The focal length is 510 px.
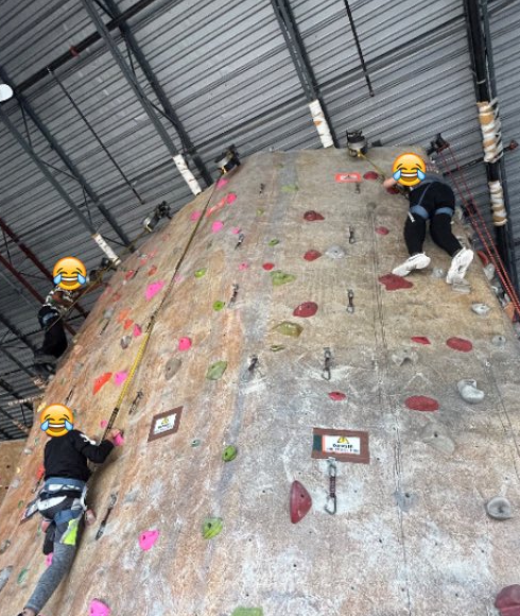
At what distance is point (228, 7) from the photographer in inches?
272

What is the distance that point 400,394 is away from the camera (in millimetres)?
3096

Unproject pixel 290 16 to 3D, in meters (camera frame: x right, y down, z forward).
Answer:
(0.38, -3.59, 6.83)

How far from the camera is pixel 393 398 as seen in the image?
307 cm

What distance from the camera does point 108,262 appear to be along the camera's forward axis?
25.5ft

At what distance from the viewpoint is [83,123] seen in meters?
8.13

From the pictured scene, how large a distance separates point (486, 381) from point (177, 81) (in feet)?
20.6

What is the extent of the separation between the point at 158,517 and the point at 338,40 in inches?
249

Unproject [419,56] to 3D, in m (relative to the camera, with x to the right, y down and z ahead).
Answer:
(2.02, -3.12, 6.79)

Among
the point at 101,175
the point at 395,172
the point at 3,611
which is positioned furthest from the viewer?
the point at 101,175

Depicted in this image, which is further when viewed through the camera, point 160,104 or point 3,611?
point 160,104

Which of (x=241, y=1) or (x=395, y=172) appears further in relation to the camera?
(x=241, y=1)

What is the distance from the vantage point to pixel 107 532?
3024 millimetres

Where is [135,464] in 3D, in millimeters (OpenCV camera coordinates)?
(-857, 1082, 3401)

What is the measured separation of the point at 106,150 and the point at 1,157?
181cm

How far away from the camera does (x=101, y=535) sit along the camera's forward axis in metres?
3.04

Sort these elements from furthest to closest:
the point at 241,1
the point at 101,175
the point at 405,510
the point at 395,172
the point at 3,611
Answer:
the point at 101,175 > the point at 241,1 > the point at 395,172 > the point at 3,611 > the point at 405,510

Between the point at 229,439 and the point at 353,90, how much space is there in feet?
18.9

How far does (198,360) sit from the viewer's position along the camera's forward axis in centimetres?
390

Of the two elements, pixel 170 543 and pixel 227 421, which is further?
pixel 227 421

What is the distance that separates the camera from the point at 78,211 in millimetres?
8411

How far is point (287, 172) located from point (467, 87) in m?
2.90

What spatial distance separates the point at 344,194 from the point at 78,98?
4740 millimetres
